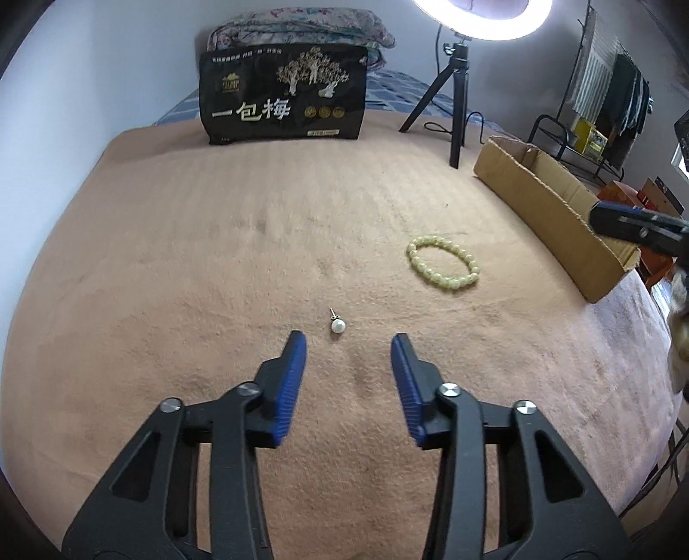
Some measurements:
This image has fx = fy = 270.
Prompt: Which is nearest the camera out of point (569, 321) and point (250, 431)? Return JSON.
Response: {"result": "point (250, 431)"}

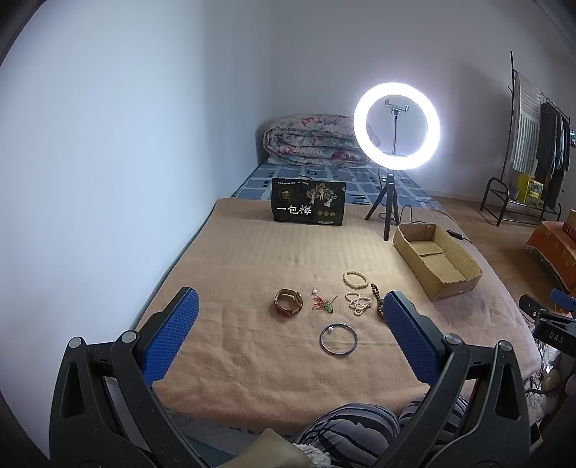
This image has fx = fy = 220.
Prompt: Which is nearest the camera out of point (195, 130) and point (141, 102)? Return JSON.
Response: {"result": "point (141, 102)"}

